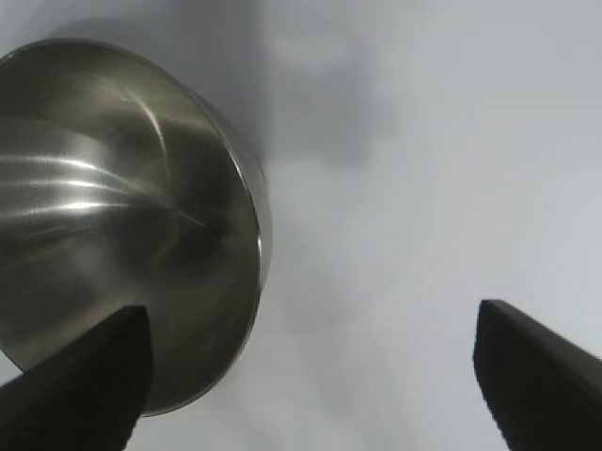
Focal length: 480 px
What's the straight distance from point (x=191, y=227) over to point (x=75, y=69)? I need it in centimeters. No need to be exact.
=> 12
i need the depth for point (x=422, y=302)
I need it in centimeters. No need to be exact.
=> 28
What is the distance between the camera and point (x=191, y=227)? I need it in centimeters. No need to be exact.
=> 32
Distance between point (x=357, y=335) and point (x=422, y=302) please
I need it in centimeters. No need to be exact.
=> 5
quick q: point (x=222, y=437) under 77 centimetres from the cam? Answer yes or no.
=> yes
